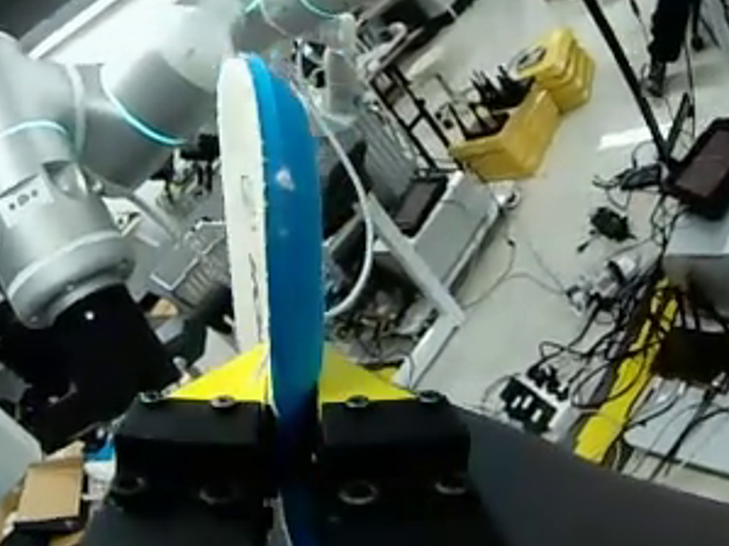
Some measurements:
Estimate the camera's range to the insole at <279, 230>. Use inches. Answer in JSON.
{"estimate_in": 3.4}

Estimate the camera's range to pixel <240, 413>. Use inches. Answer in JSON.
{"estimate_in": 3.4}

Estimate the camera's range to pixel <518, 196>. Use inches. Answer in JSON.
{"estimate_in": 83.3}

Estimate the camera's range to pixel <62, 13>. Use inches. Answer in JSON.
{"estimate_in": 135.1}

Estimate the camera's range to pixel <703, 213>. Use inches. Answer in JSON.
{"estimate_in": 37.3}

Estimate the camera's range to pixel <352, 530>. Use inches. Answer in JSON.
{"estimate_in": 2.7}

